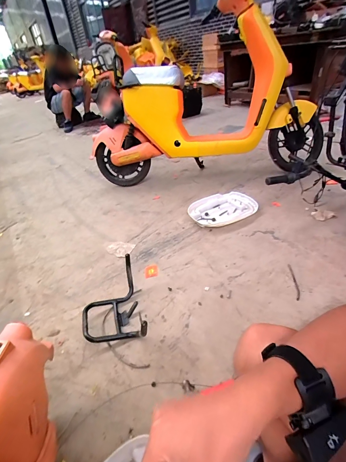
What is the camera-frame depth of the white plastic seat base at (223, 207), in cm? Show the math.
Opposite edges: (190, 217), (255, 200)
Physical size across the line of sight ≈ 36.0 cm
Size in pixels = sqrt((255 - 190)^2 + (217 - 200)^2) = 67 px
Focal length ≈ 270 px
Depth = focal length * physical size / size in pixels = 270 * 36.0 / 67 = 145.1 cm
